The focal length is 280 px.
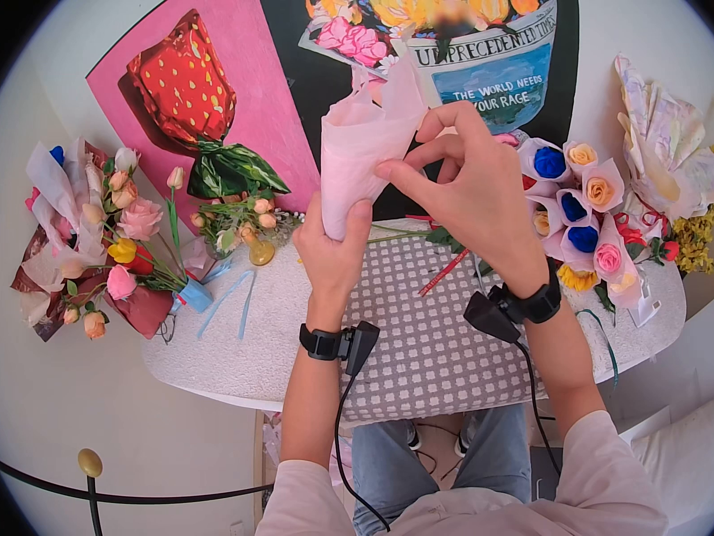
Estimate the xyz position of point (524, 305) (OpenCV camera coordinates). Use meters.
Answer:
(0.151, 0.032, 0.213)

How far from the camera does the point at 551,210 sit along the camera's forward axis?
1.137 ft

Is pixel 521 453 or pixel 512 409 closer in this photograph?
pixel 521 453

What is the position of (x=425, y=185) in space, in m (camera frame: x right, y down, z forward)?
(0.052, -0.064, 0.201)

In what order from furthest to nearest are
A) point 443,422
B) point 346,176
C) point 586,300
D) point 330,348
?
point 443,422 > point 586,300 > point 330,348 > point 346,176

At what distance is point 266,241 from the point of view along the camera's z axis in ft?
1.778

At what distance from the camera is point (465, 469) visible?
1.654 feet

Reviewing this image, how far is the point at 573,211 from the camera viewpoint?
0.341m

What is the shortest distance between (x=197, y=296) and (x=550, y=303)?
57.6cm

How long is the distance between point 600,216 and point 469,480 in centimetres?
65.3

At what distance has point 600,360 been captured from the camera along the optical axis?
289 millimetres

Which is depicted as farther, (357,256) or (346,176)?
(357,256)

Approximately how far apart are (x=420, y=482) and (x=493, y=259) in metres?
0.606

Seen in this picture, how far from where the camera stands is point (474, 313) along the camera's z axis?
0.241 m

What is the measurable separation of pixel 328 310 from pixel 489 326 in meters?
0.176

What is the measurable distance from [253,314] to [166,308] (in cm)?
25.2

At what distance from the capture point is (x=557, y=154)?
0.319 m

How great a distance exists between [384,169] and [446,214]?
62 millimetres

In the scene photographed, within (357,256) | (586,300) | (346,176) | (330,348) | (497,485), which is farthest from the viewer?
(497,485)

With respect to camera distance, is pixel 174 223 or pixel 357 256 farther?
pixel 174 223

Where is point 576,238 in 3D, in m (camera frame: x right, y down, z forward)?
(0.364, -0.055, 0.348)

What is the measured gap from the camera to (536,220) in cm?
40.4

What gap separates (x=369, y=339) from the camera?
33.3cm
